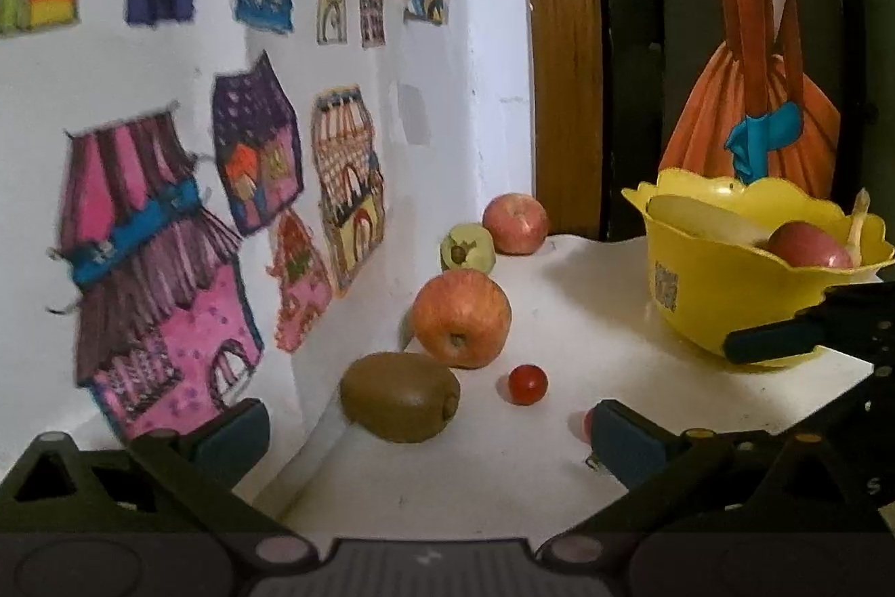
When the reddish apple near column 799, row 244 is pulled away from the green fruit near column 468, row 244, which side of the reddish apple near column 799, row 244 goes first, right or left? right
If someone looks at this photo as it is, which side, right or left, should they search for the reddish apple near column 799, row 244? right
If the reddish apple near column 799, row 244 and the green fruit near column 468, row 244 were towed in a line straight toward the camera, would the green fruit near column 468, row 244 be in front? no
